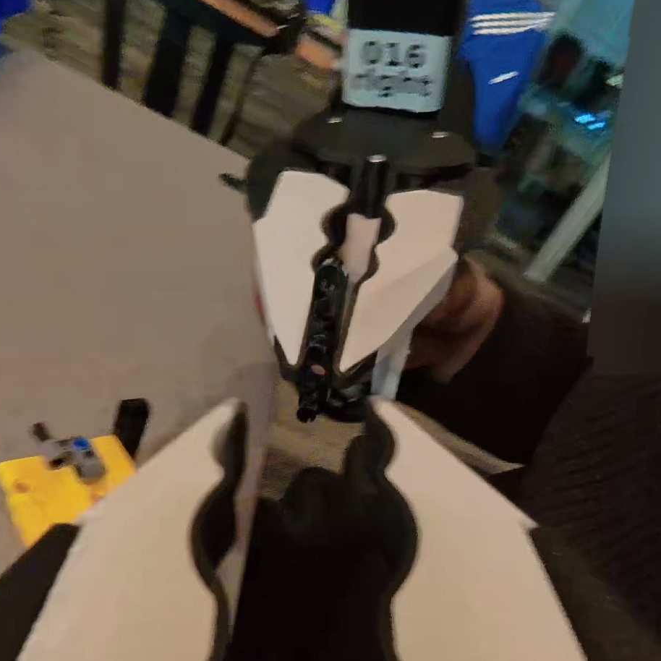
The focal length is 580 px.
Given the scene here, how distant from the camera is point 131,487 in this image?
0.098 meters

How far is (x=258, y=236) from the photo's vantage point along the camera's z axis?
19.3cm

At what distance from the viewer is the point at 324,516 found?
25.4 cm

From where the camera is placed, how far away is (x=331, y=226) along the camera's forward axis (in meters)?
0.210

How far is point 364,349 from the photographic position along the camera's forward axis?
0.517 ft

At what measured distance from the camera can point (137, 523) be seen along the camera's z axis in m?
0.089

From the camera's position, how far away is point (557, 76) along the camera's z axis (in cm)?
529.8

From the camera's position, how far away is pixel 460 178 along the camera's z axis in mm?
238

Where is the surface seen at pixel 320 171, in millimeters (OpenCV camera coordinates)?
(-5, -56, 242)

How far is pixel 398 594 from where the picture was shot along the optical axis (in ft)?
0.246
